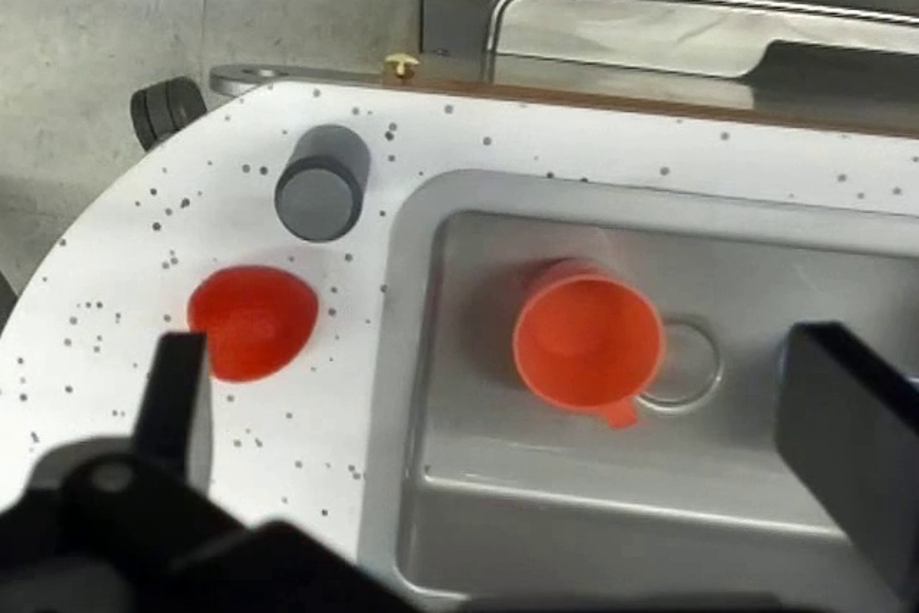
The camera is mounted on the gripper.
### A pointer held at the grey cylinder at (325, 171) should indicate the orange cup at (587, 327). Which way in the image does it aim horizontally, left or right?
Right.

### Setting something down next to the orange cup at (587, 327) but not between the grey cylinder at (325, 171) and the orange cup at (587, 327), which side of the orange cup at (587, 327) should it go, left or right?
Right.

